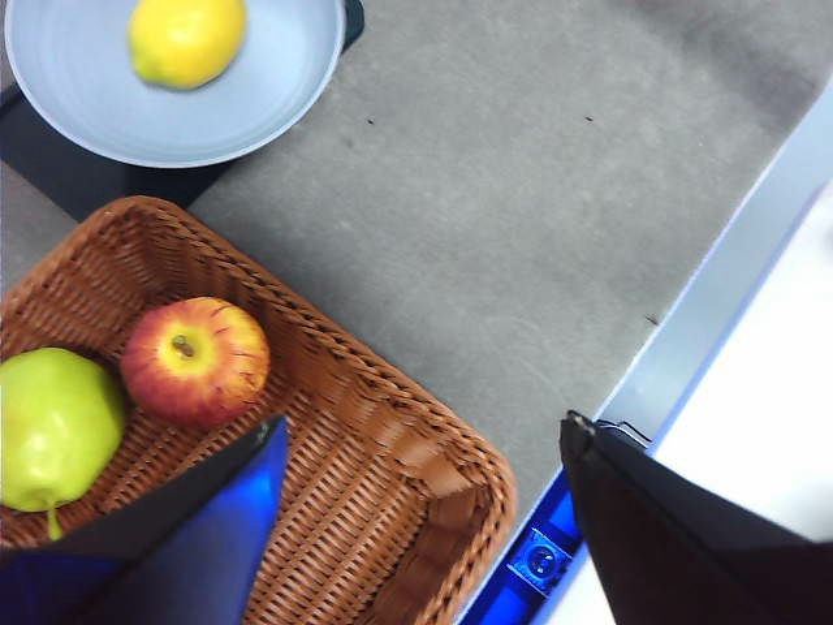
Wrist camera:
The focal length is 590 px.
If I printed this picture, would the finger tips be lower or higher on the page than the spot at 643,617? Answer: In the picture, the finger tips appear higher than the spot at 643,617.
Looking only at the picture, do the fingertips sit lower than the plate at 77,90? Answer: Yes.
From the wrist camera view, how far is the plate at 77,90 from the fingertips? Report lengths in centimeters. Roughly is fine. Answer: 44 cm away.
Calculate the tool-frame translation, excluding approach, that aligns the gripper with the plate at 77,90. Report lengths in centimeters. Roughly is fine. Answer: Go 26 cm left and 7 cm up.
